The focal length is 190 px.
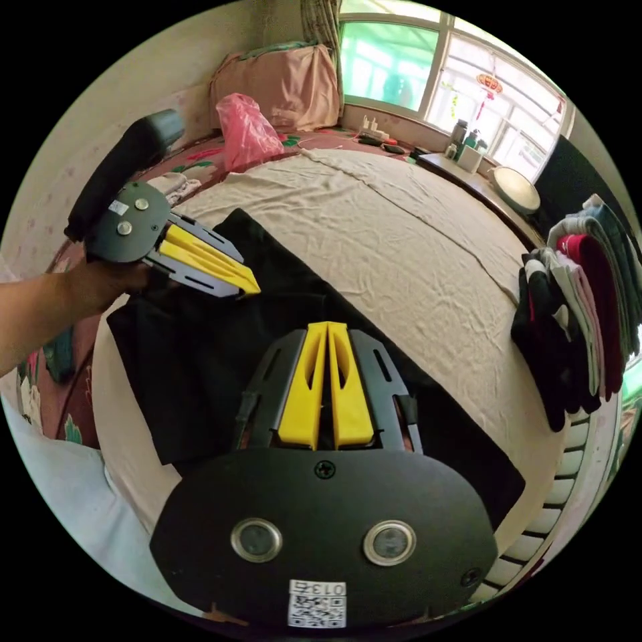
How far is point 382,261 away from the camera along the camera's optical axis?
10.54 inches

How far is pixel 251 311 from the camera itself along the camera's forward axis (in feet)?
0.699

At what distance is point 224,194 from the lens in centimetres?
31.8

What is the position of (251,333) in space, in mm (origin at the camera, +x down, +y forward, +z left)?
(6, 202, 81)

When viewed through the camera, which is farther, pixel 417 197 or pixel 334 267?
pixel 417 197

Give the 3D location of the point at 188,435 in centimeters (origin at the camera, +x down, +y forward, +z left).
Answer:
(11.2, 14.7, 14.0)

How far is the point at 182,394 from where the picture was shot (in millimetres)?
163

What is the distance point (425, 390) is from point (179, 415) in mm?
271

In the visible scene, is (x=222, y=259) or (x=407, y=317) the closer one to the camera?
(x=222, y=259)

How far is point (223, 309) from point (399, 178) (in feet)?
1.874

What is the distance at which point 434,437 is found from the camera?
0.556ft

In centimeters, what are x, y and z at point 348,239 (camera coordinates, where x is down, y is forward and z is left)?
(-14.1, 27.9, -4.1)

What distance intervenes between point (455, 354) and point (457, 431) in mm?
104

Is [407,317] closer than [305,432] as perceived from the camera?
No

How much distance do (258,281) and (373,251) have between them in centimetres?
17.9

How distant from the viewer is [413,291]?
25.2 cm

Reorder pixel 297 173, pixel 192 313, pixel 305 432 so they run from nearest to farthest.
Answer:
pixel 305 432 < pixel 192 313 < pixel 297 173

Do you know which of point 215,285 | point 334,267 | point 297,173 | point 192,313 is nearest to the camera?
point 215,285

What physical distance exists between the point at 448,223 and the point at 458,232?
3.3 cm

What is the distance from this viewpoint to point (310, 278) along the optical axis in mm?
233

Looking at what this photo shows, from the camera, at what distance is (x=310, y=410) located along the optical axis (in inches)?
2.67

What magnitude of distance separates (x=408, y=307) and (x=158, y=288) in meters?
0.365

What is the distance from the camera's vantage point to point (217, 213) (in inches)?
11.39
